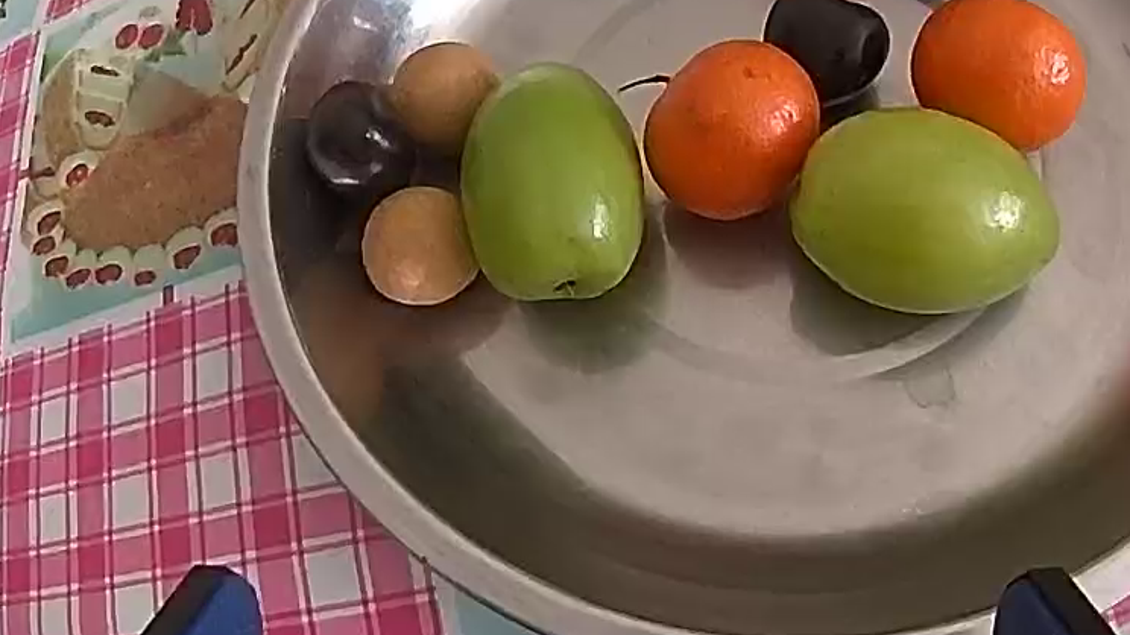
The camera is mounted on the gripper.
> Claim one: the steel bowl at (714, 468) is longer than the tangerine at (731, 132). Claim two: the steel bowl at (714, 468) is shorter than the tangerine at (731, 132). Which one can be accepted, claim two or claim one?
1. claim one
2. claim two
1
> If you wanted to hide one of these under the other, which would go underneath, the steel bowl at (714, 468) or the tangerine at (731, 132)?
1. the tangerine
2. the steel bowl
1
